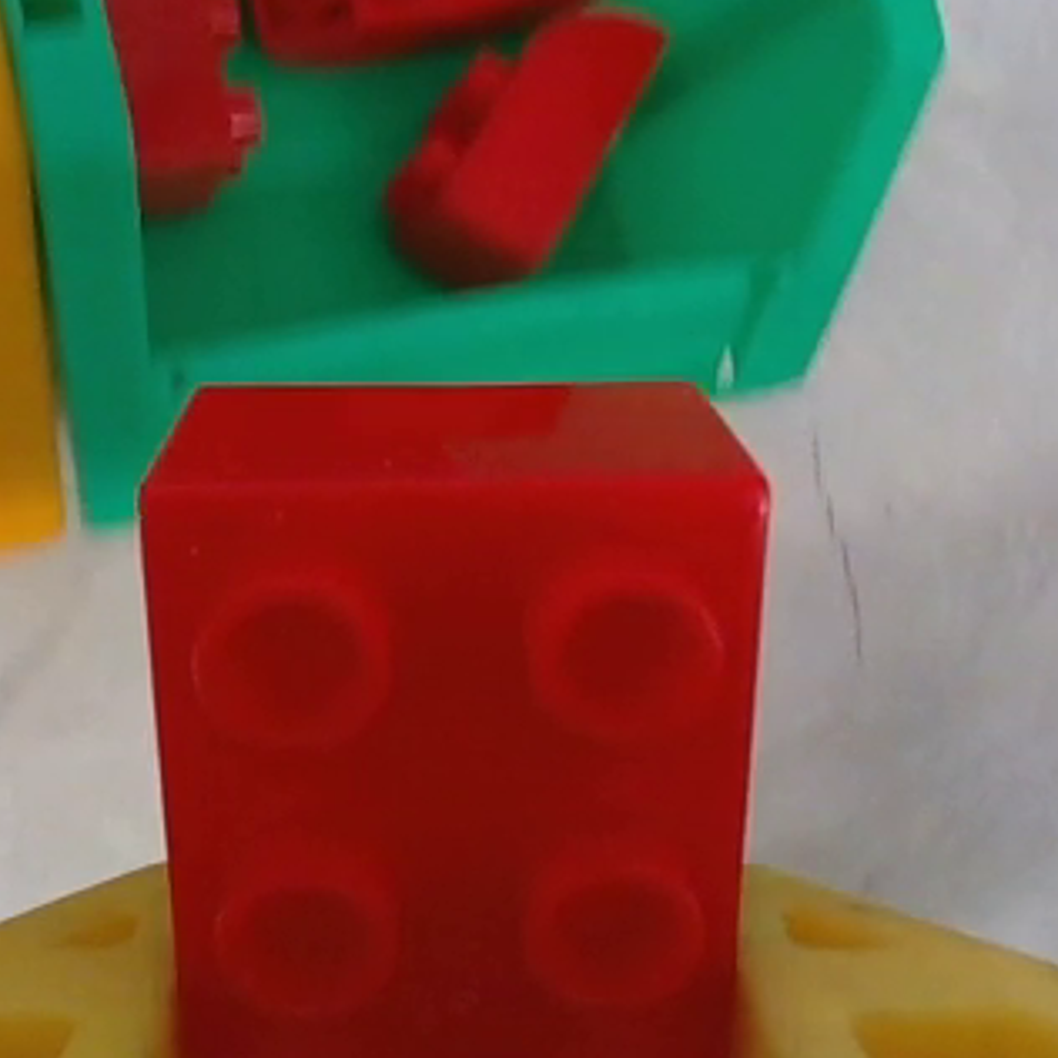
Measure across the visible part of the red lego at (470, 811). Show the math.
Physical span ≈ 3.0 cm
Edge pixels: (169, 811), (744, 811)
Apparent span = 744 - 169 = 575 px
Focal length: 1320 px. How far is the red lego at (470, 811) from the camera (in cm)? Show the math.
Depth = focal length × physical span / apparent span = 1320 × 3.0 / 575 = 6.9 cm
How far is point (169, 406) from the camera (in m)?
0.170
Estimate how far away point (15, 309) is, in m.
0.151
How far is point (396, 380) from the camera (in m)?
0.186
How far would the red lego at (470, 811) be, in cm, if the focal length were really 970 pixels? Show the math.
Depth = focal length × physical span / apparent span = 970 × 3.0 / 575 = 5.1 cm
